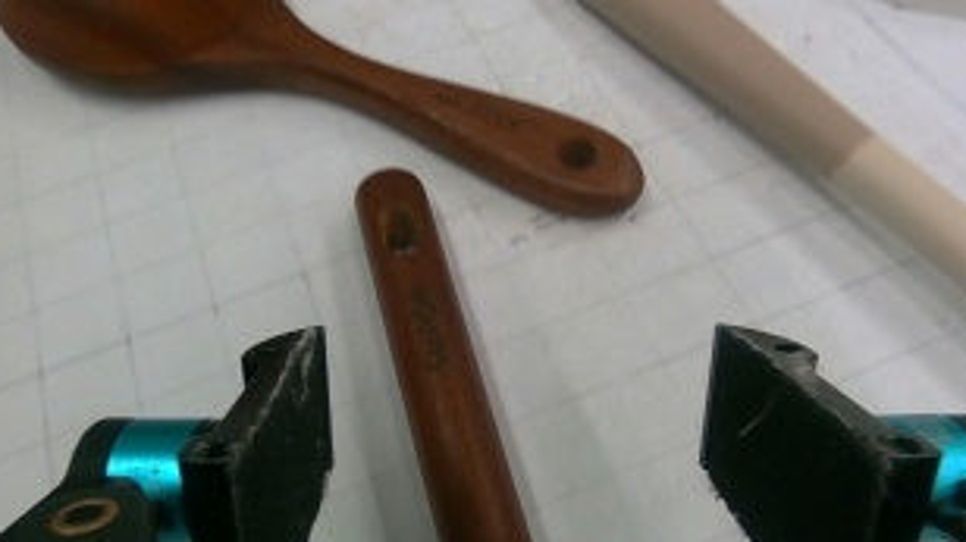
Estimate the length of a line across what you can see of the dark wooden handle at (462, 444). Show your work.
Actual span ≈ 1.7 cm
Endpoints: (419, 458), (497, 434)
Span in pixels = √((497 − 419)² + (458 − 434)²) = 82 px
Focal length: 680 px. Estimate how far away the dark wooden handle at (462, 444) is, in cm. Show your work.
Depth = focal length × actual span ÷ span in pixels = 680 × 1.7 ÷ 82 = 14.1 cm
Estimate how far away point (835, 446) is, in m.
0.07
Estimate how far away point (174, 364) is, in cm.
17.1
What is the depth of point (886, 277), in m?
0.16
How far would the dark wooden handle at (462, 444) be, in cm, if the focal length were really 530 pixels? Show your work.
Depth = focal length × actual span ÷ span in pixels = 530 × 1.7 ÷ 82 = 11.0 cm
